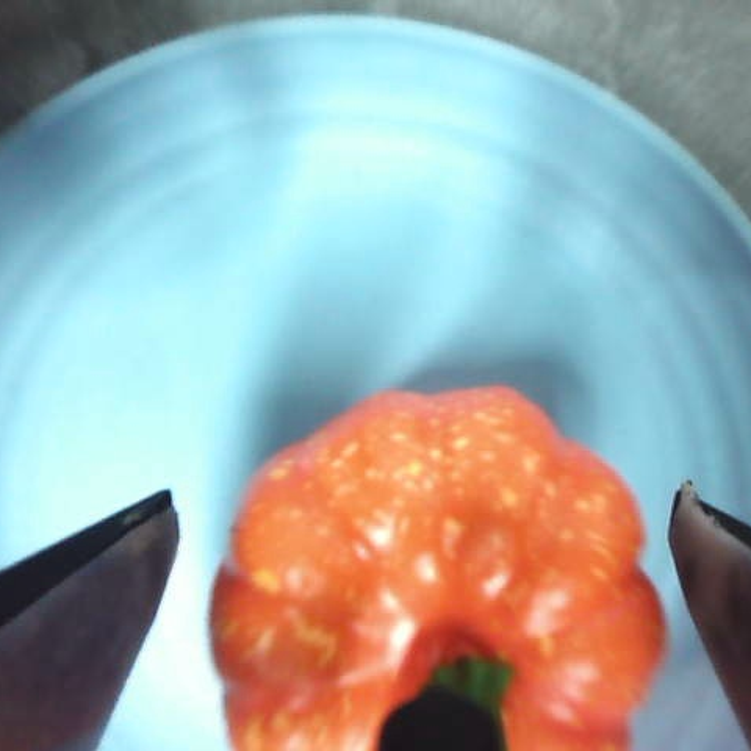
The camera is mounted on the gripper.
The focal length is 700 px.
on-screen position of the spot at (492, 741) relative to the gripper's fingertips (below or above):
Below.
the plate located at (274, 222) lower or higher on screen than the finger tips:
Higher.
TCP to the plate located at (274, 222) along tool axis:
4.9 centimeters.
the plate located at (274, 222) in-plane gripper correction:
3.5 centimeters to the left, 4.6 centimeters up.
